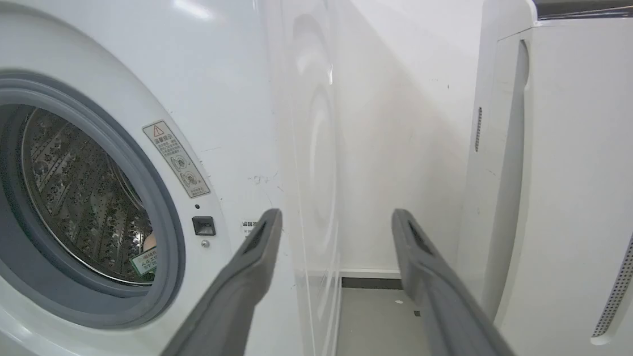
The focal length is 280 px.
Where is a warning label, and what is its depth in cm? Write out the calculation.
Location: (158, 132)
Edges: (152, 124), (202, 194)
Apparent span = sqrt((202 - 152)^2 + (194 - 124)^2) = 86 px
Real span ≈ 8.2 cm
Distance from the camera = focal length * real span / apparent span = 280 * 8.2 / 86 = 26.7 cm
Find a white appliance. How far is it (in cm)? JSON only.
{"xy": [574, 268], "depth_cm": 41.8}
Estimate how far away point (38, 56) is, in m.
0.257
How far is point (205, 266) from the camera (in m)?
0.325
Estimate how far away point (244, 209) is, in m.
0.267
